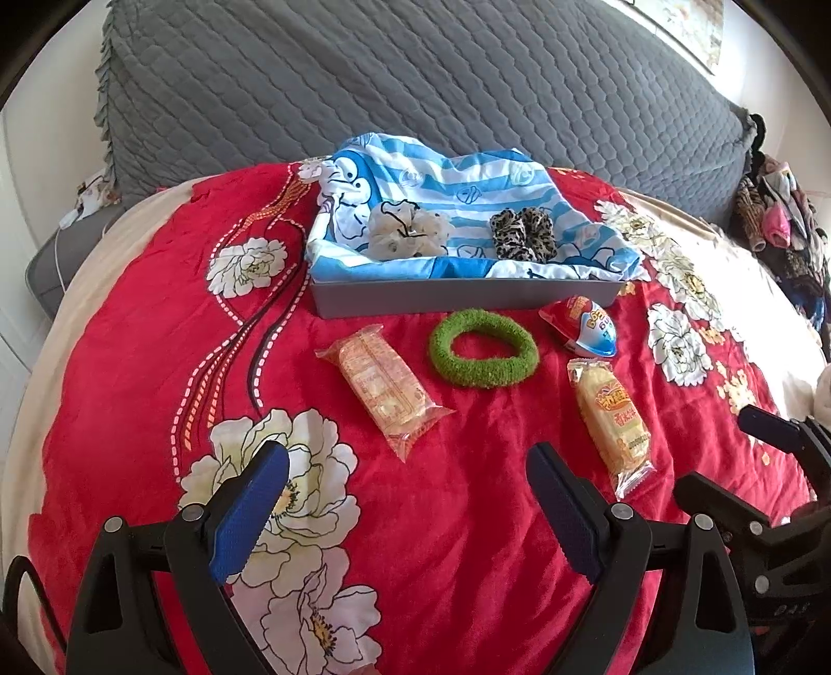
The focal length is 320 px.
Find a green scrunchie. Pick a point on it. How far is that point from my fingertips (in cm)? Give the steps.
Where the fingertips would meet: pixel (410, 439), depth ≈ 13.1 cm
Green scrunchie: pixel (486, 373), depth ≈ 22.2 cm
Ahead = object depth - fingertip depth = 22.2 - 13.1 = 9.1 cm
Right of the fingertips ≈ 5.3 cm
Down from the fingertips ≈ -2.2 cm
Straight-line distance = sqrt(ahead^2 + right^2 + down^2) = sqrt(9.1^2 + 5.3^2 + (-2.2)^2) = 10.8 cm
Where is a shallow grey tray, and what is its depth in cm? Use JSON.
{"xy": [353, 298], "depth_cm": 25.7}
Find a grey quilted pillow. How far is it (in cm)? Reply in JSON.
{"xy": [304, 99], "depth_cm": 44.5}
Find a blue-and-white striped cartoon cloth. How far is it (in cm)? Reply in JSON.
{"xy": [373, 170], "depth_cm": 35.7}
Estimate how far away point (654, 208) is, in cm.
55.8
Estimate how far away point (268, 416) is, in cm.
20.9
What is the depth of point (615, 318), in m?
0.284
